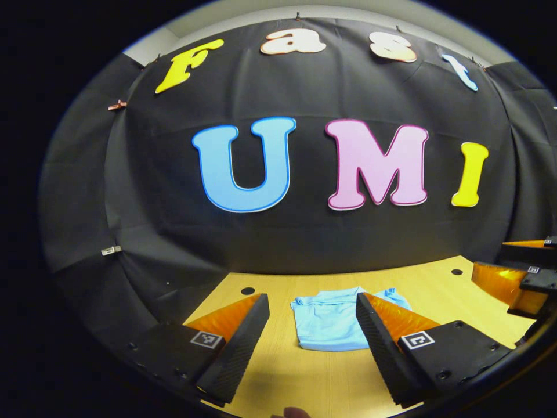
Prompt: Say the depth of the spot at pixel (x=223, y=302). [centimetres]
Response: Roughly 55.4 cm.

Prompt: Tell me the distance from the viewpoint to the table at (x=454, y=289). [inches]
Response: The depth is 13.8 in.

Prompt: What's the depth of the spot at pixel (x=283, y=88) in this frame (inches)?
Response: The depth is 18.8 in.

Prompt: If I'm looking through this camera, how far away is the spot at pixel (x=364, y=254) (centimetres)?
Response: About 59.2 cm from the camera.

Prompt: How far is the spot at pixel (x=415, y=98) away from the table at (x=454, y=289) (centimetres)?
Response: About 77.2 cm, straight-line.

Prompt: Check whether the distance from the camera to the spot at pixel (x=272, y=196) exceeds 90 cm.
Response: nope

